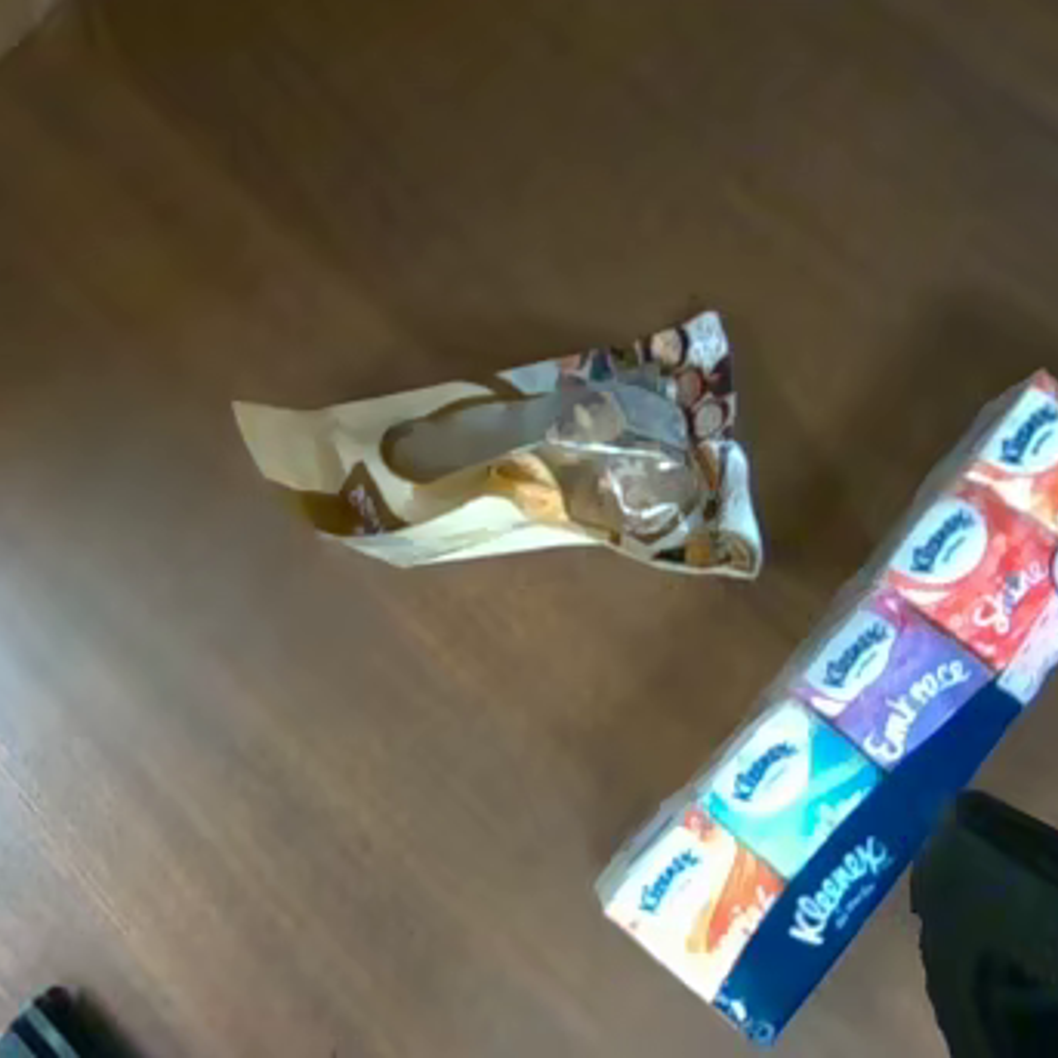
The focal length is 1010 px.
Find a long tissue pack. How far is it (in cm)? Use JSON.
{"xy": [744, 886], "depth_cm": 35.8}
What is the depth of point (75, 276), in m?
0.49
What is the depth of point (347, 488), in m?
0.43
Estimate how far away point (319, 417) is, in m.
0.46
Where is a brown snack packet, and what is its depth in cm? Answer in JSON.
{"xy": [575, 451], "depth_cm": 40.2}
